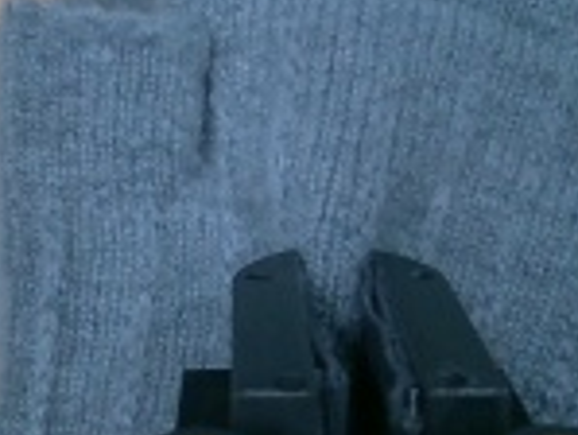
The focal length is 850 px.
What's the range from the camera to the spot at pixel (91, 161), in cm? Format: JSON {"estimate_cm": 9.9}
Camera-to-spot at pixel (482, 33) range, in cm? Format: JSON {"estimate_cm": 10.1}
Tell me how far into the scene the spot at pixel (137, 130) sits, measured from the camera. I need it in cm. Format: JSON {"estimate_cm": 9.8}
Depth reading at the spot at pixel (564, 168), in cm? Format: JSON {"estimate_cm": 10.0}
The spot at pixel (52, 165) is how far from the camera, in cm? Format: JSON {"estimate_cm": 10.0}
how far between the spot at pixel (52, 165) and the spot at pixel (137, 130)
I need it in cm. Format: JSON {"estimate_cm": 1.1}
Distance, the spot at pixel (91, 161) to the spot at pixel (482, 33), in cm? Format: JSON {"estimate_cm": 4.8}
